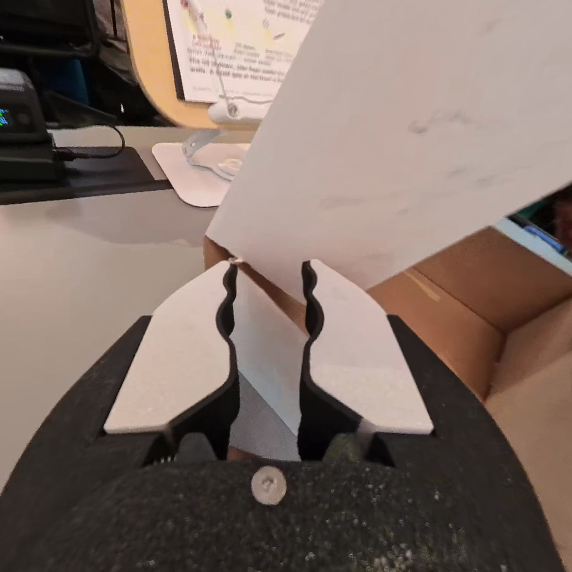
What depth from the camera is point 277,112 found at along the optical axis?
0.120m

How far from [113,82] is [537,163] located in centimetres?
230.6

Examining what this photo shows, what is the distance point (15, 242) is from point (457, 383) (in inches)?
14.30

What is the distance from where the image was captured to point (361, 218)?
0.446 ft

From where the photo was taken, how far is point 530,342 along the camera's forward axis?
1.070 feet

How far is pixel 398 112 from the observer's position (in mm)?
104

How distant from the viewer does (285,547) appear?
43 mm

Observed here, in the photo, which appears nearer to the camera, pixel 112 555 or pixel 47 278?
pixel 112 555

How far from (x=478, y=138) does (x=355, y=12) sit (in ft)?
0.186

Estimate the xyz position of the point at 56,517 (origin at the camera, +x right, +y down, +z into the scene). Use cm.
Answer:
(-3.9, 3.9, 4.7)

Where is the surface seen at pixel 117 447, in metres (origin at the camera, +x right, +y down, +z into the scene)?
(-0.034, 0.033, 0.057)

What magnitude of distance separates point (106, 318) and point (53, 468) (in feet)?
0.726

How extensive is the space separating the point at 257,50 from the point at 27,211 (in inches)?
11.47

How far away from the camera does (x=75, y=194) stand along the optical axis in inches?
12.85

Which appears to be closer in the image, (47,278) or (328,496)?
(328,496)

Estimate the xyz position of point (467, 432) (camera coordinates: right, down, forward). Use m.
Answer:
(0.038, 0.031, 0.063)

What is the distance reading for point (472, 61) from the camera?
88mm

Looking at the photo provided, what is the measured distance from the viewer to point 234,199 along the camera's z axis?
160 mm

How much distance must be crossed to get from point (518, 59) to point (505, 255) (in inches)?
12.64

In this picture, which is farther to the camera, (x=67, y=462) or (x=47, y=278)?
(x=47, y=278)

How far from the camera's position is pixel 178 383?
0.070 m
